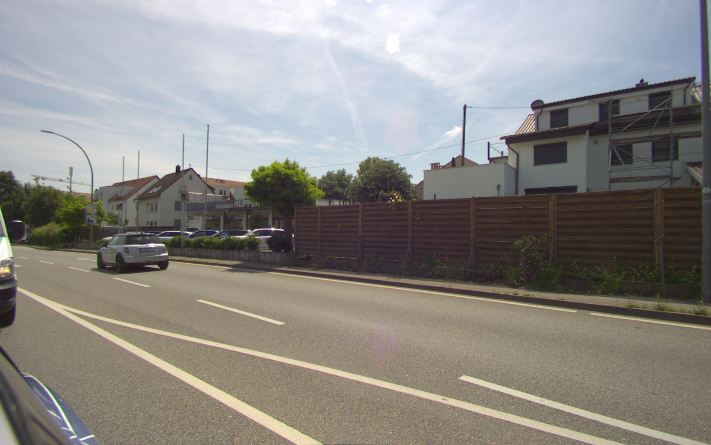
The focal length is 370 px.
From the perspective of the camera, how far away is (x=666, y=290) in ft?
22.7

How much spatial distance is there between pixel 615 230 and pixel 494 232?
2.47 metres

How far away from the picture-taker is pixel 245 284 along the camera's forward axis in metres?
10.1

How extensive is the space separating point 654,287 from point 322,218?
9.24m

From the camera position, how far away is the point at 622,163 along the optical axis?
20.9 m

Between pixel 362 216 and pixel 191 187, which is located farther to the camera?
pixel 191 187

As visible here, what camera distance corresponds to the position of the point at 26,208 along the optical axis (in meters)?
59.6

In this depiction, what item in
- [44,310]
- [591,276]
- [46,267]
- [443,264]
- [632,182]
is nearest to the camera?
[44,310]

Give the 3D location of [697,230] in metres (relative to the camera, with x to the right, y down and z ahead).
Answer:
(6.47, 0.16, 6.87)

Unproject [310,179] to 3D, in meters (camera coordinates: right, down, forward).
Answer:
(-1.76, -1.85, 16.72)

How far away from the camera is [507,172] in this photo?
68.6 feet

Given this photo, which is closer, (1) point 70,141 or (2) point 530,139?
(2) point 530,139

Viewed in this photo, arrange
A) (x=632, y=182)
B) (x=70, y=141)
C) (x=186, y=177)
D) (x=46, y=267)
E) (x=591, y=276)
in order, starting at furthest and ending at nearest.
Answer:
1. (x=186, y=177)
2. (x=70, y=141)
3. (x=632, y=182)
4. (x=46, y=267)
5. (x=591, y=276)

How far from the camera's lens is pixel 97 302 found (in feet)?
25.6

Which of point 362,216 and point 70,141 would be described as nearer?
point 362,216

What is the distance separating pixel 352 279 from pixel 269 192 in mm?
6775

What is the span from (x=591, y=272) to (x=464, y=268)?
2.78 m

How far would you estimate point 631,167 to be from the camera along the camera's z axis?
1927cm

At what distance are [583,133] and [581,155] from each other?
1233 mm

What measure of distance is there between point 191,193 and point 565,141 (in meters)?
54.7

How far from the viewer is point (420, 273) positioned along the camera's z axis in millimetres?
10249

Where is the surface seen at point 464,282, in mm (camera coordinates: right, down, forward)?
(2764, 1439, 8907)

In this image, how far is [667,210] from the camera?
23.4 ft
